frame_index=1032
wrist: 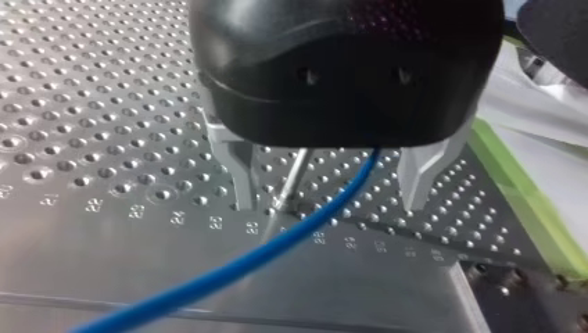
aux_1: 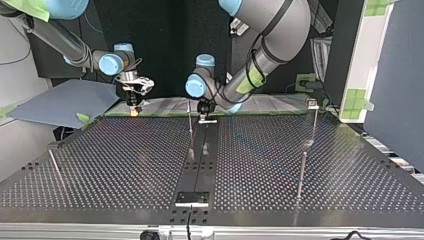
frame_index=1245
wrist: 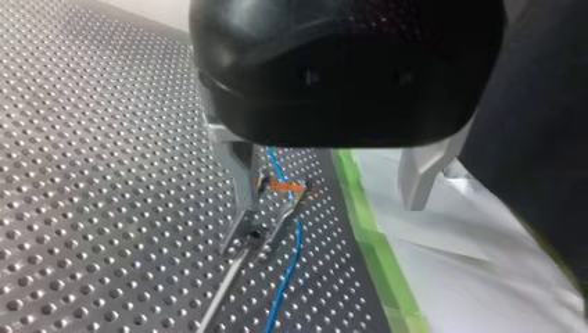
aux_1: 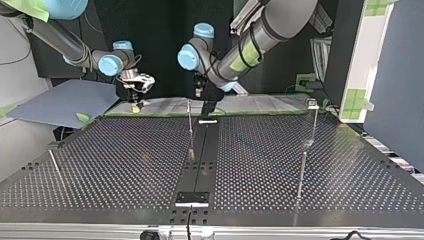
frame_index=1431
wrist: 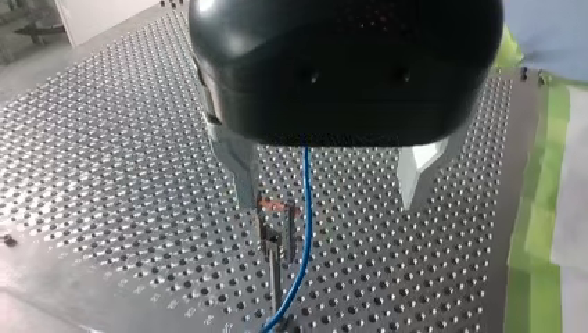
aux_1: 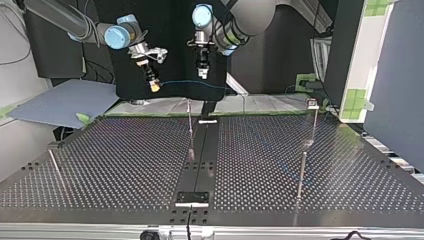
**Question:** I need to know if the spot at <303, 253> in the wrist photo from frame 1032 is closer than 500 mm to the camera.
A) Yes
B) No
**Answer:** A

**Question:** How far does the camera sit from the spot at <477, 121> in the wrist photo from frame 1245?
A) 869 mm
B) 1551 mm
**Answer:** A

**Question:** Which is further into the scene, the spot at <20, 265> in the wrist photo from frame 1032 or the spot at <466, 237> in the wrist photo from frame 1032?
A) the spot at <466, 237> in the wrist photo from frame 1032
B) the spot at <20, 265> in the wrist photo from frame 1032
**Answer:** A

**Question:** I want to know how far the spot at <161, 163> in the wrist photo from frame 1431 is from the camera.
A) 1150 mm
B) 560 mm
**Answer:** B

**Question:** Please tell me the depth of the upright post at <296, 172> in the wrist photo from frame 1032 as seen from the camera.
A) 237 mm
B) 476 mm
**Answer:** A

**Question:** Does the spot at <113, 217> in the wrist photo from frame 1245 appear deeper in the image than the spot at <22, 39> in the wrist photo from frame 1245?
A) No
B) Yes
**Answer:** A

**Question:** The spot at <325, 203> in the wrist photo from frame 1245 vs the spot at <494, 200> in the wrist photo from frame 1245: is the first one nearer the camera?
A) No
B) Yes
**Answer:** B

